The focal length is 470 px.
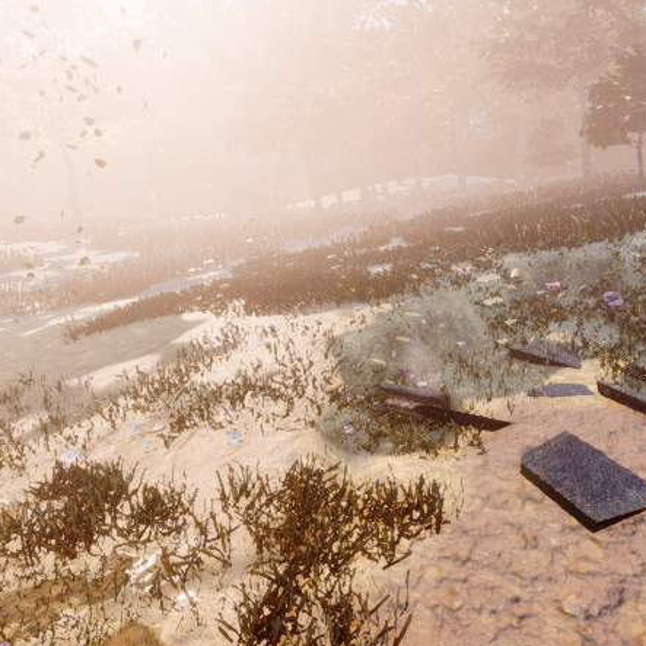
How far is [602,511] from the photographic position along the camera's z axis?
5.13 meters

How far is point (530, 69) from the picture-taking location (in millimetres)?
37327

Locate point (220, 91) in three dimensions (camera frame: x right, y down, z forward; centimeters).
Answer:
(-1196, -2737, 5285)

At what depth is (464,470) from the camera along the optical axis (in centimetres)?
650

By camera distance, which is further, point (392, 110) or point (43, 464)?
point (392, 110)

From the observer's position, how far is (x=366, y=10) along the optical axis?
5458 cm

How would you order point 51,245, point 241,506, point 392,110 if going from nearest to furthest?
1. point 241,506
2. point 51,245
3. point 392,110

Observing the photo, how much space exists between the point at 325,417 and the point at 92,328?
1158cm

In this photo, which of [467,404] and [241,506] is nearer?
[241,506]

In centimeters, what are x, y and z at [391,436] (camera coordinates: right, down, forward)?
(108, 171, 740)

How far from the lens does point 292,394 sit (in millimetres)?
8580

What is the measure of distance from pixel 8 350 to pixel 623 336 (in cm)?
1817

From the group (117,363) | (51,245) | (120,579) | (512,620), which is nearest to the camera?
(512,620)

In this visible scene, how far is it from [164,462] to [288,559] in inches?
154

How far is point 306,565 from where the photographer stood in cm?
516

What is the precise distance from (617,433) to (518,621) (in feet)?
11.3

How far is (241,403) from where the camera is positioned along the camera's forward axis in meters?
8.78

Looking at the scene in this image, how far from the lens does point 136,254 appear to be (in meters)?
38.9

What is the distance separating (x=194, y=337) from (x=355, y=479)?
330 inches

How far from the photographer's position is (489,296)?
12045 mm

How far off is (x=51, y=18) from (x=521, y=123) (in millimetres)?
58720

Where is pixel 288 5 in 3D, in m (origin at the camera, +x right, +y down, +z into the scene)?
(-4.05, -36.75, 50.26)
